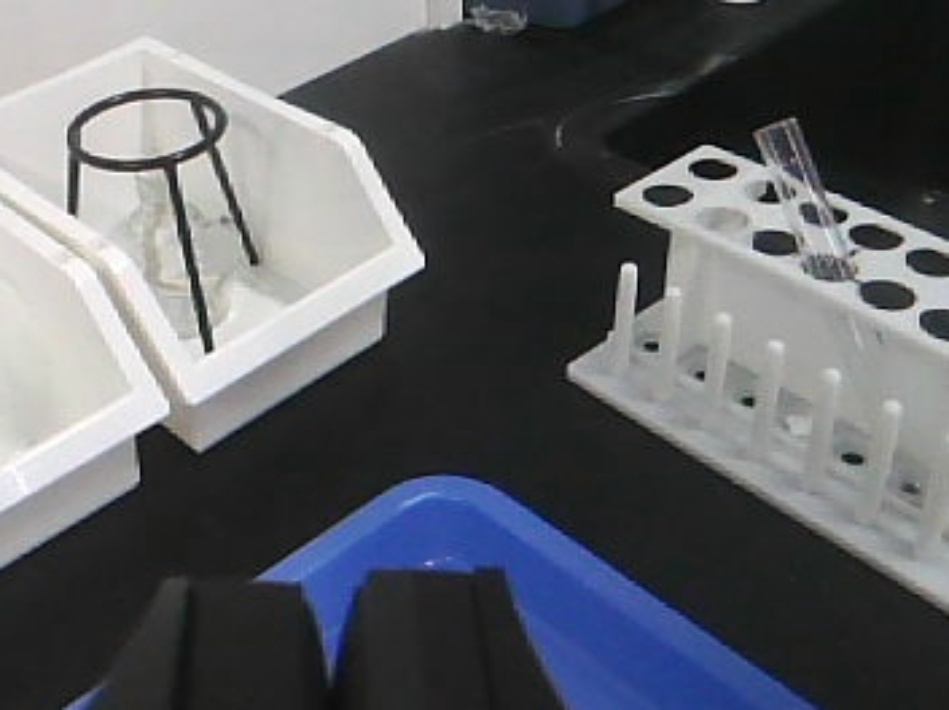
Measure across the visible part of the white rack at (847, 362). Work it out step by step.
Real span ≈ 13.7 cm
Opposite edges: (781, 506), (910, 227)
Apparent span = √((910 − 781)² + (506 − 227)²) = 307 px
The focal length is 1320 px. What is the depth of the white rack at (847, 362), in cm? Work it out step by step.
Distance from the camera = focal length × real span / apparent span = 1320 × 13.7 / 307 = 58.9 cm
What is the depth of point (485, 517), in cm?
56.9
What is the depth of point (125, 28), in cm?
84.7
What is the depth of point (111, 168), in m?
0.63
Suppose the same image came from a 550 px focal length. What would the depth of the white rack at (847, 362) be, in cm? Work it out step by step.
Distance from the camera = focal length × real span / apparent span = 550 × 13.7 / 307 = 24.5 cm
